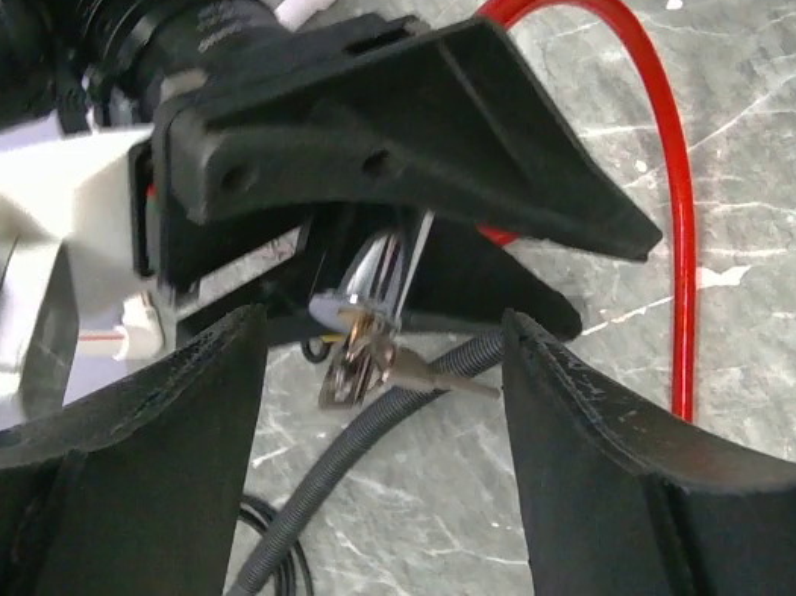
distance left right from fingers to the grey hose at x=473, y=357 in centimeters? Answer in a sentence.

My estimate is 4.7 cm to the right.

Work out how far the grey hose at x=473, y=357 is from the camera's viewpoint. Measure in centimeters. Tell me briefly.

45.0 cm or so.

